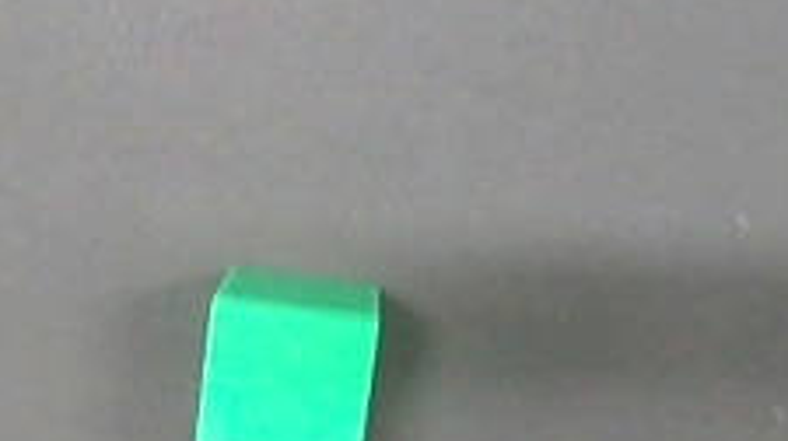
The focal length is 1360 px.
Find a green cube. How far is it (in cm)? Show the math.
Pixel: (292, 355)
Edge pixels: (203, 363), (370, 385)
Size in pixels = √((370 − 203)² + (385 − 363)²) = 168 px
Actual size ≈ 3.6 cm
Depth = focal length × actual size ÷ size in pixels = 1360 × 3.6 ÷ 168 = 29.1 cm
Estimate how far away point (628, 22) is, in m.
0.30
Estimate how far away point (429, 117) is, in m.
0.30
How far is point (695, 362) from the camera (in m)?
0.32
